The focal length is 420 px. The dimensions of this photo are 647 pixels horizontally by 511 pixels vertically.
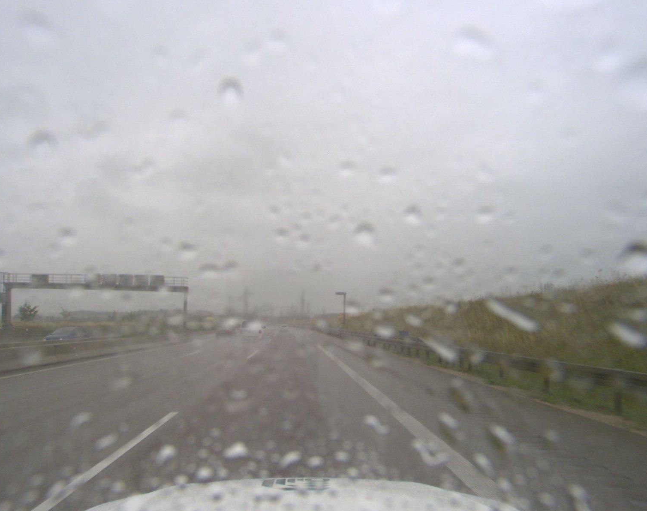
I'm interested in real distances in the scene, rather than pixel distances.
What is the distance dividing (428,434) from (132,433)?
416cm

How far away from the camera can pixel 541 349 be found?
1471 centimetres

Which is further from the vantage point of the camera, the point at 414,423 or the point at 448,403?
the point at 448,403

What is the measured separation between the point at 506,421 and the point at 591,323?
405 inches

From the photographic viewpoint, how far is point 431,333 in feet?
86.9

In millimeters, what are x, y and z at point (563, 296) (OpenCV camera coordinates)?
(10399, 1884, 19133)

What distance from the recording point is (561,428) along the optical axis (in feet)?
19.2

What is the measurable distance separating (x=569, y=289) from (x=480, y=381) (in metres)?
13.8

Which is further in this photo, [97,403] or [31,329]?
[31,329]

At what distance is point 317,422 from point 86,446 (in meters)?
3.20

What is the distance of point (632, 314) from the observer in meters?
13.7

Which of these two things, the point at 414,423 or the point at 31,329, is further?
the point at 31,329

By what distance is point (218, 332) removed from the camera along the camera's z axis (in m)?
41.3

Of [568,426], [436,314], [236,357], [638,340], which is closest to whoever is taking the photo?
[568,426]

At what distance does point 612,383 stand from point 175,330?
114 ft

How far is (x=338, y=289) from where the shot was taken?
80.3m

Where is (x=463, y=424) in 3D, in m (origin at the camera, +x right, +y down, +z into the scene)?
(2.05, 2.48, 6.07)

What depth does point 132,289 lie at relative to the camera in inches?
1711

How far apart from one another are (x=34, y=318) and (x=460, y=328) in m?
56.8

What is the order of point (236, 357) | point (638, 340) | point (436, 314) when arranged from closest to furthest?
point (638, 340) → point (436, 314) → point (236, 357)

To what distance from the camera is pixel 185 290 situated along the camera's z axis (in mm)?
43965

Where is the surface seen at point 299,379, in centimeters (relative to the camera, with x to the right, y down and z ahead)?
(-74, 345, 1140)

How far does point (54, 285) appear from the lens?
42724mm
